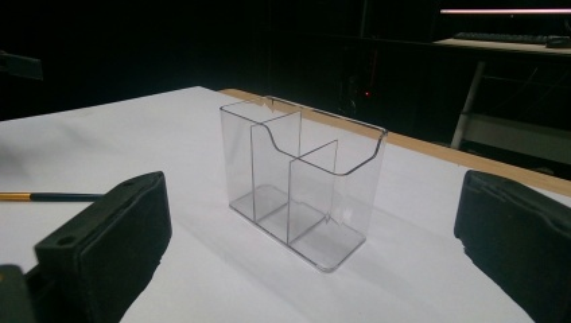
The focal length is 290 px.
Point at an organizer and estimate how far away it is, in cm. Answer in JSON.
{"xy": [292, 158], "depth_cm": 20.0}
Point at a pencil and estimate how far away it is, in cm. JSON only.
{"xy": [15, 197], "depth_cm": 29.1}
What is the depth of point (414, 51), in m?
1.025
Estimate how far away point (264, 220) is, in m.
0.257
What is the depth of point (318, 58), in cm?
160.2
